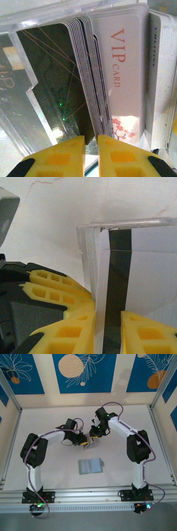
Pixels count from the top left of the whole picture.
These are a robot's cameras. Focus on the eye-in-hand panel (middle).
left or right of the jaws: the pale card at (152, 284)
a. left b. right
b
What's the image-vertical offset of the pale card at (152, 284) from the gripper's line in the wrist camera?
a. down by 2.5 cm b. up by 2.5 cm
b
